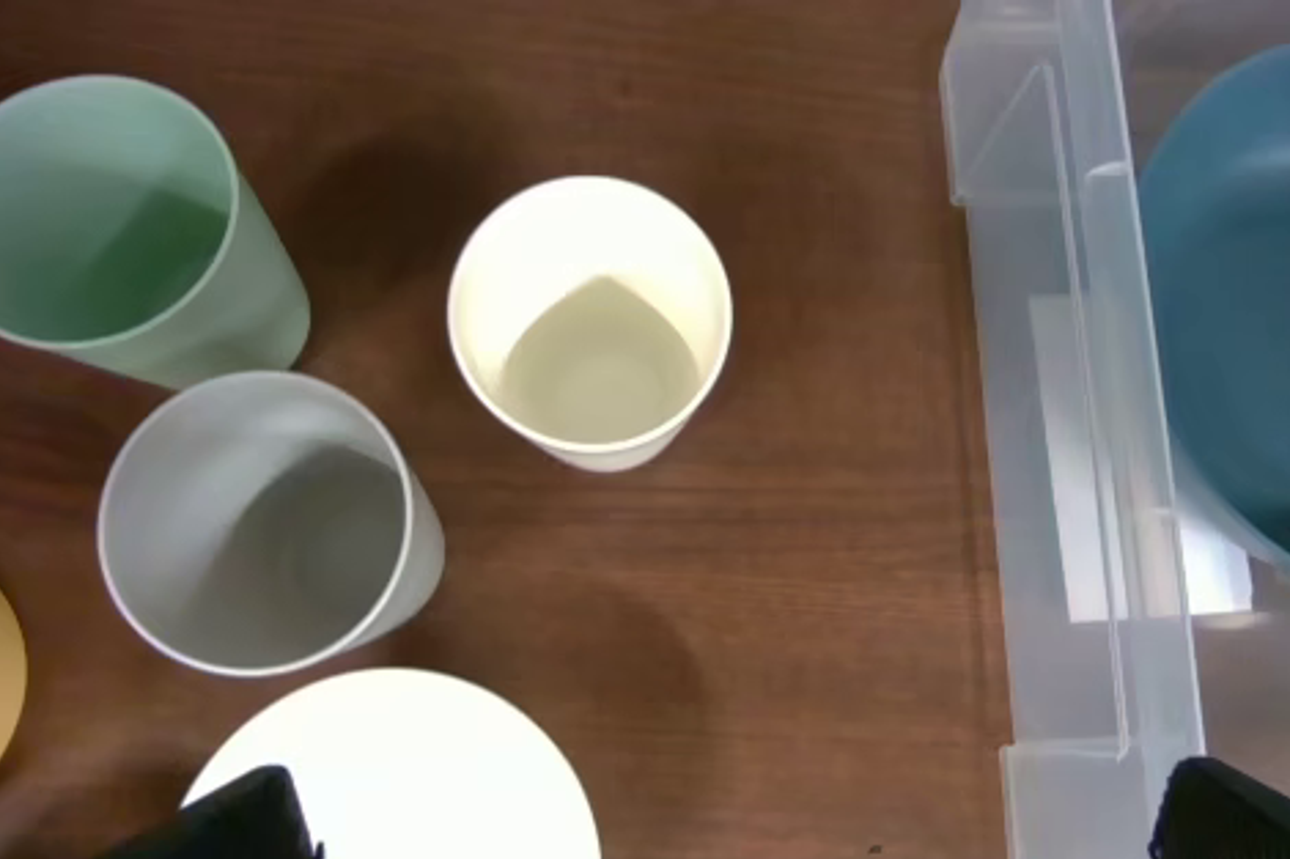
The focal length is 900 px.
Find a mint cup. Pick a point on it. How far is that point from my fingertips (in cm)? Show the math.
Where the fingertips would meet: at (734, 812), depth ≈ 9.5 cm
Mint cup: at (111, 259), depth ≈ 28.6 cm
Forward = object depth - fingertip depth = 28.6 - 9.5 = 19.1 cm
Right of the fingertips ≈ -20.4 cm
Down from the fingertips ≈ -11.1 cm
Straight-line distance = √(forward² + right² + down²) = √(19.1² + (-20.4)² + (-11.1)²) = 30.1 cm
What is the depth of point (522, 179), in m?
0.333
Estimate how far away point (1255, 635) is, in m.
0.325
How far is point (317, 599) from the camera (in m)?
0.297
